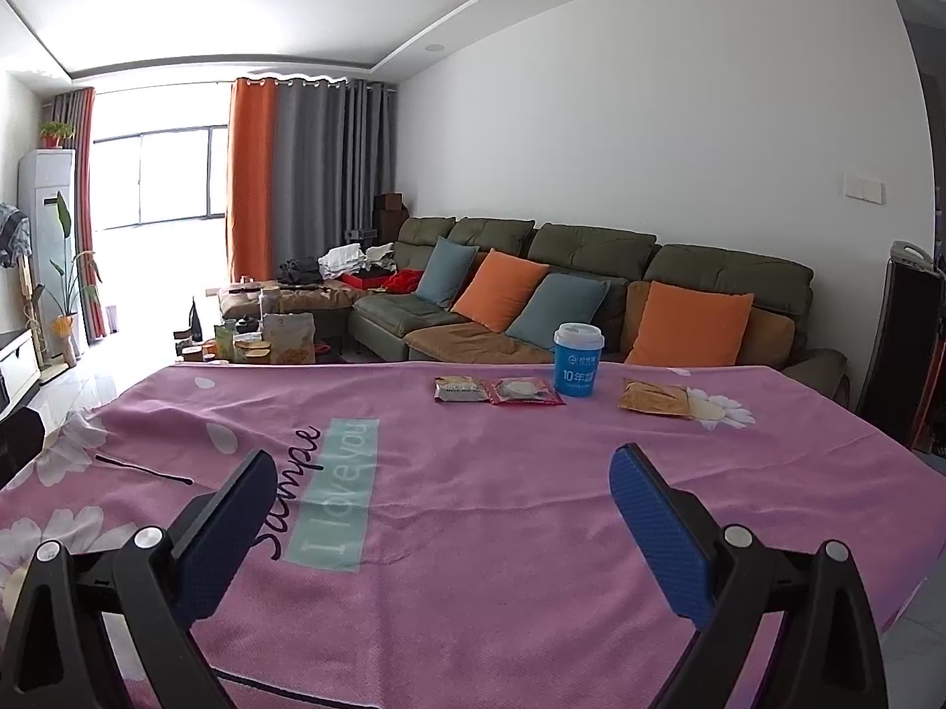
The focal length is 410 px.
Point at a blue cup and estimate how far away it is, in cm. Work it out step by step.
Location: (577, 369)
Endpoints: (553, 358), (599, 361)
Span in pixels = sqrt((599 - 553)^2 + (361 - 358)^2) = 46 px
Actual span: about 5.4 cm
Depth = focal length * actual span / span in pixels = 410 * 5.4 / 46 = 48.1 cm
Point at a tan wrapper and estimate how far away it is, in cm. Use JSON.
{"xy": [654, 398], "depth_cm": 42.4}
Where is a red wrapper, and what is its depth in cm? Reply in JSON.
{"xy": [524, 391], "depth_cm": 46.0}
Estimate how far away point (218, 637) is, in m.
0.15
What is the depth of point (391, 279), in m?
2.77
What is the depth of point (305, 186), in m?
3.61
